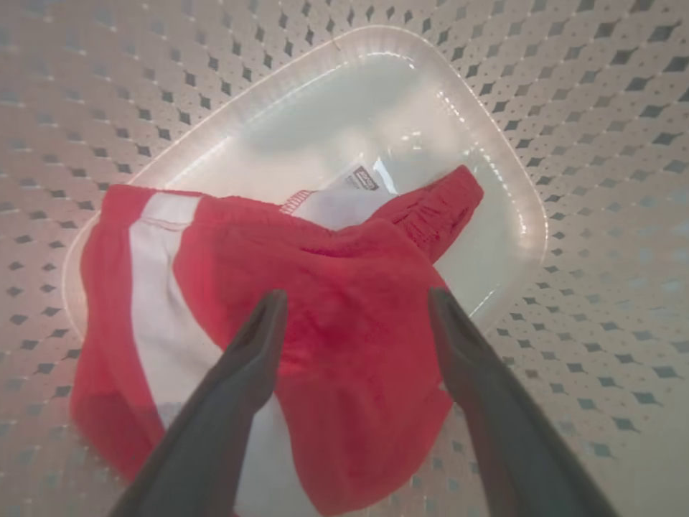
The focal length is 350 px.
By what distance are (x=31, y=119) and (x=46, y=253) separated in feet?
0.230

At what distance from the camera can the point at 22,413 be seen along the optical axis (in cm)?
14.2

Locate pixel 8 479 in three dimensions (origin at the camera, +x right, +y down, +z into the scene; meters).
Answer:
(-0.121, 0.080, 0.122)

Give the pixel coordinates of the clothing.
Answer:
(349, 359)

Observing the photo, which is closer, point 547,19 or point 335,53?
point 547,19

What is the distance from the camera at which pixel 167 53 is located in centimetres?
16.2

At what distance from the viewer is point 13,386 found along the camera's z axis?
0.146 meters

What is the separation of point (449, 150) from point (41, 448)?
0.240 meters

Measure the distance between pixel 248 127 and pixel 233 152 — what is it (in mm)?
17

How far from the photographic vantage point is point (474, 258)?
19.8 centimetres

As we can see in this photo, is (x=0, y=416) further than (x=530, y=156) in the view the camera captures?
No

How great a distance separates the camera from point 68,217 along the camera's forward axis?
7.21 inches

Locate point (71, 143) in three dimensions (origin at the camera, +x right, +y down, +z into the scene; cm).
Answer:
(-12.3, -5.2, 16.2)

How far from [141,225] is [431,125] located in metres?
0.165

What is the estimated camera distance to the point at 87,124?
16.2 cm

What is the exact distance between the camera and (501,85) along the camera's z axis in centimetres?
17.1

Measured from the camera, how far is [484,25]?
15.5 cm

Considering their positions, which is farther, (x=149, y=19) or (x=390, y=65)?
(x=390, y=65)
